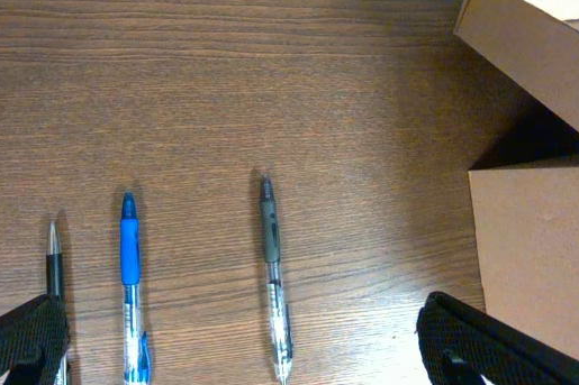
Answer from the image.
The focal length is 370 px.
Determine the left-right offset of the blue pen from the fingertips. Tell me briefly. Answer: Roughly 7.1 cm left.
How far should the end effector advance along its axis to be level with the blue pen? Tell me briefly. Answer: 9.4 cm forward.
Up-down offset from the TCP line to the blue pen, per the wrist camera? Tell me briefly. Answer: Around 11.7 cm down, I think.
